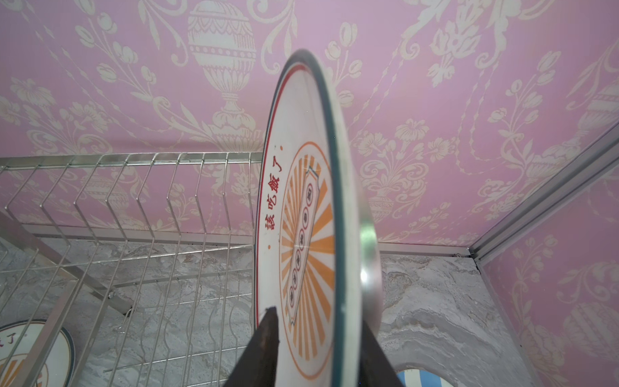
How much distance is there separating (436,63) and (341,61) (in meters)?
0.123

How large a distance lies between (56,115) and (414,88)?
53.2 centimetres

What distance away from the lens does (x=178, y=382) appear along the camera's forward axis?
0.374 m

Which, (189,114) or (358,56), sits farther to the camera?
(189,114)

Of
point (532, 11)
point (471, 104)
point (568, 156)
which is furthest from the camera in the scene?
point (568, 156)

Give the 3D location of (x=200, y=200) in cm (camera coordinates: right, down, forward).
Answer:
(-23.0, 1.4, 47.8)

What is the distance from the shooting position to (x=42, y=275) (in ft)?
1.473

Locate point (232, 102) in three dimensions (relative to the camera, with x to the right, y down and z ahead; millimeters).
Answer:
(-112, -123, 327)

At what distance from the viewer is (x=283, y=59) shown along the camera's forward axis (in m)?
0.288

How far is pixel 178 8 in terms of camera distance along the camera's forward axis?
0.250 meters

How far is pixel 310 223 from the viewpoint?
0.472 ft

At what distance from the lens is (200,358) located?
39.6cm

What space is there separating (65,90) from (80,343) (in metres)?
0.383

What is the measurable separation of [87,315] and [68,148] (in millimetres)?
280

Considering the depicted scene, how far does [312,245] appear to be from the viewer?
0.140 meters

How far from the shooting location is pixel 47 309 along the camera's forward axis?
0.415 m

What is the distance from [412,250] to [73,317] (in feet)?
2.341

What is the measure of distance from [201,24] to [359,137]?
0.255 m

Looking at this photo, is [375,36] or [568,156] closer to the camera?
[375,36]

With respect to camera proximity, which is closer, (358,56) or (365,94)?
(358,56)

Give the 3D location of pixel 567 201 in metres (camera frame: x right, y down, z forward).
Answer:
(0.496, 0.014, 0.437)

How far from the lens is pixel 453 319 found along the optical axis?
0.486 metres

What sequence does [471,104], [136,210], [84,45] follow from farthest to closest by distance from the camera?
[136,210], [471,104], [84,45]
